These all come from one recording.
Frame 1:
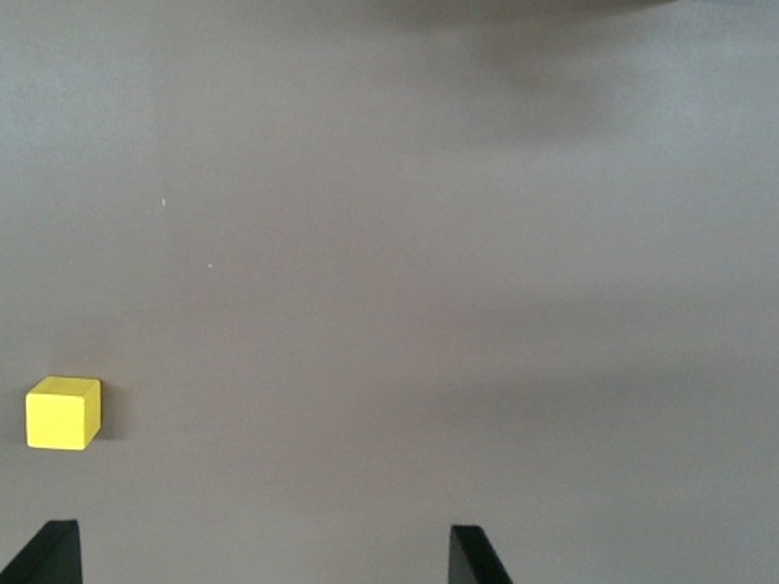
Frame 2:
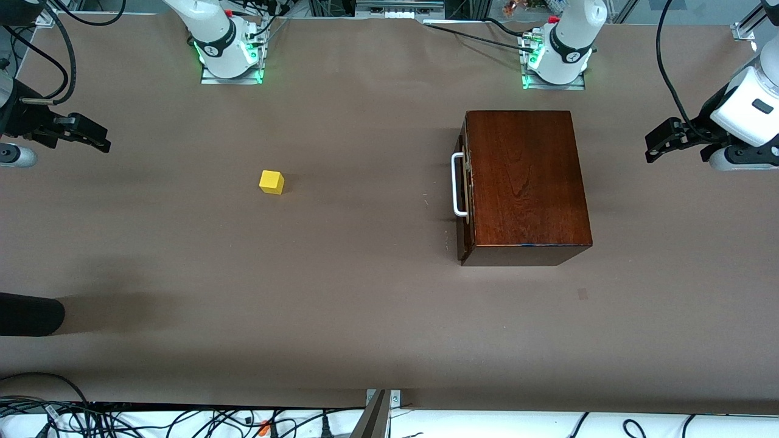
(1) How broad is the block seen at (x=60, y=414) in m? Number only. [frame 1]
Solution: 0.06
